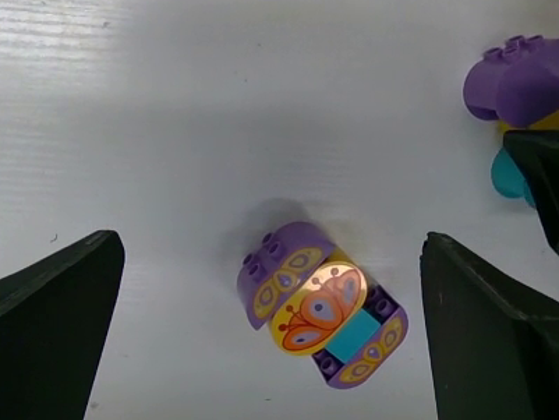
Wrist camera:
The camera sees the point at (201,133) at a depth of 11.6 inches.
The distance from the camera to the point at (457,191) comes out to 13.5 inches.
From the point at (201,133) to the point at (471,179) it is 6.8 inches.
The point at (75,9) has a depth from the camera of 10.3 inches.
In camera coordinates, the point at (225,244) has a depth of 12.4 inches.
A string stretched from the point at (75,9) to the point at (315,2) would measure 4.8 inches.
The estimated distance from the point at (225,244) to the point at (105,323) is 7.0 inches.
